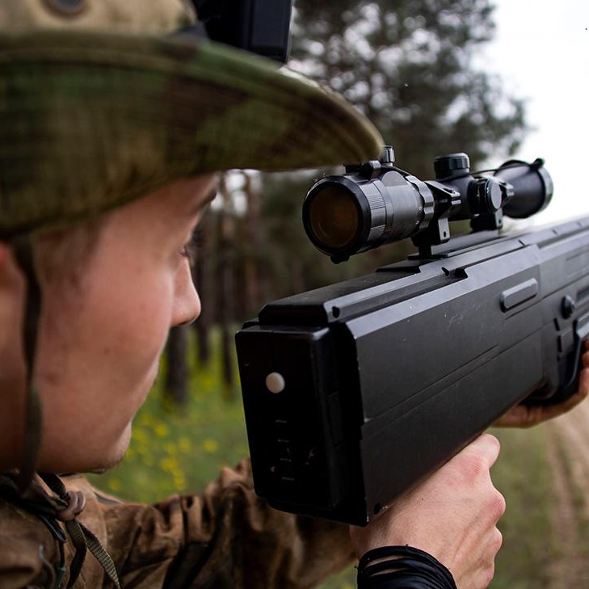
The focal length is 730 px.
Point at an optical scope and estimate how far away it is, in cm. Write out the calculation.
Position in the image: (418, 203)
Edge pixels: (304, 218), (552, 184)
Size in the image = √((552 - 304)² + (218 - 184)²) = 250 px
Physical size ≈ 20.6 cm
Distance = focal length · physical size / size in the image = 730 · 20.6 / 250 = 60.2 cm
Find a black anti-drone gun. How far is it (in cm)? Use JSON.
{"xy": [423, 332], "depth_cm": 53.8}
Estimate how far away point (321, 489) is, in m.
0.483
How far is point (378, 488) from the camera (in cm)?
50.4
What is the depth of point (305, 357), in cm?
46.6
